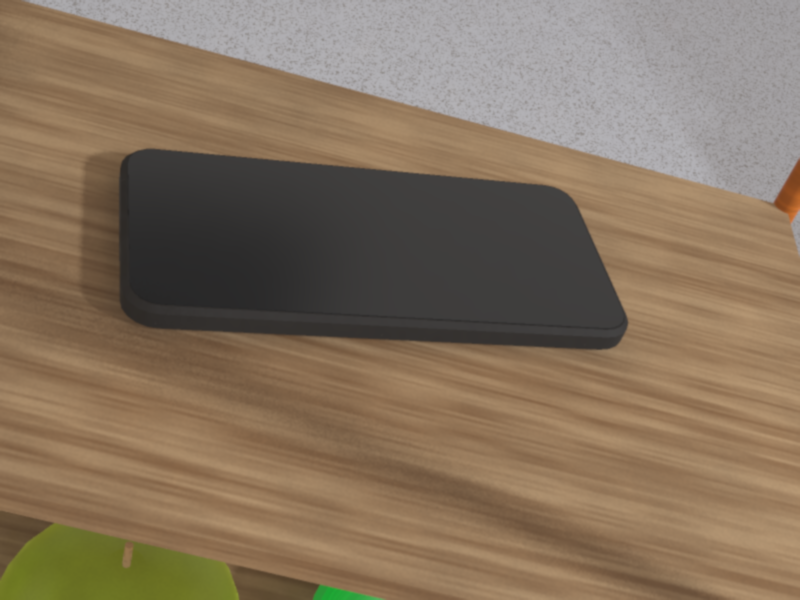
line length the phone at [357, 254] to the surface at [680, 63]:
210.7 cm
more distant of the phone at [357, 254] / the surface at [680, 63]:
the surface at [680, 63]
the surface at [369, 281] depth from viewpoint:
31.3 cm
